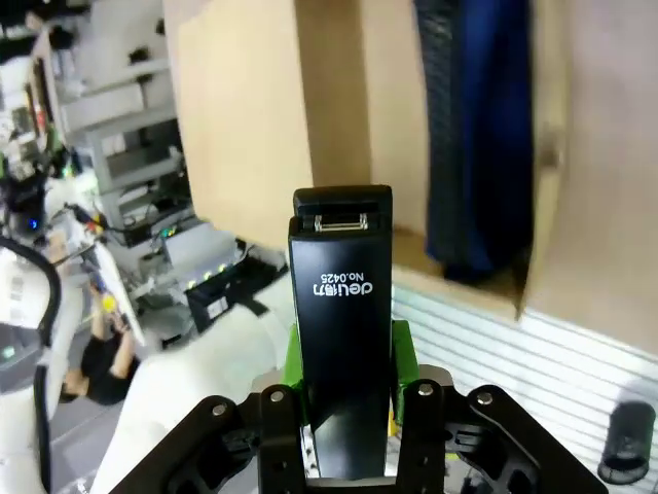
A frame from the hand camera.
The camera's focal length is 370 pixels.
(1) Looking from the camera, how much further away is the spot at (20, 214) than the spot at (591, 147) (centimeters)? Round it.
Solution: Something like 20 centimetres.
(2) Estimate how far from the lens the pouch at (478, 135) is. I need it in centimeters. Round it.
Solution: That's 19 centimetres.
(3) How far does the stapler at (341, 298) lie from the point of view of this shot (centimeters)? Round it.
Solution: Estimated at 10 centimetres.
(4) Which is the more faraway one, the spot at (248, 94) or the spot at (385, 286)?
Solution: The spot at (248, 94).
(5) Quick one: depth of the box floor at (354, 113) (centimeters)? Round it.
Solution: I'd say 32 centimetres.
(6) Tell me the distance between the camera and the spot at (600, 115). I need it in centimeters. Round it.
Solution: Depth: 20 centimetres.
